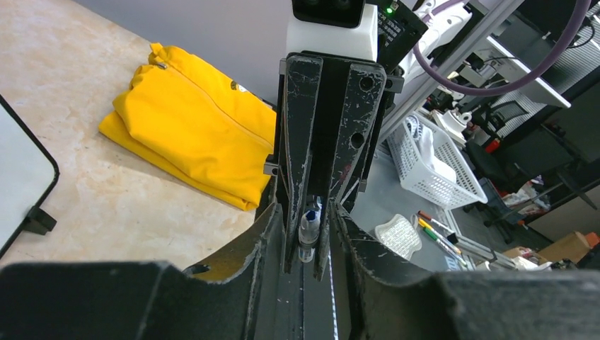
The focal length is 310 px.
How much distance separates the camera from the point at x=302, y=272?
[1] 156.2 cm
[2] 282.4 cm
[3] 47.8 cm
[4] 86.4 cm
3

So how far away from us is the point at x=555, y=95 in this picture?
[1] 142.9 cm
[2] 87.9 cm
2

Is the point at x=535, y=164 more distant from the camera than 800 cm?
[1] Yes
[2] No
2

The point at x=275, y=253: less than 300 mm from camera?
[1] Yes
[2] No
1

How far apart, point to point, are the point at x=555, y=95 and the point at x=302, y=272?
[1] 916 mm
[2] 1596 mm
1

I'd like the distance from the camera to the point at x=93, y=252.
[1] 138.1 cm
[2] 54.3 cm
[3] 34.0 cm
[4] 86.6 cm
3

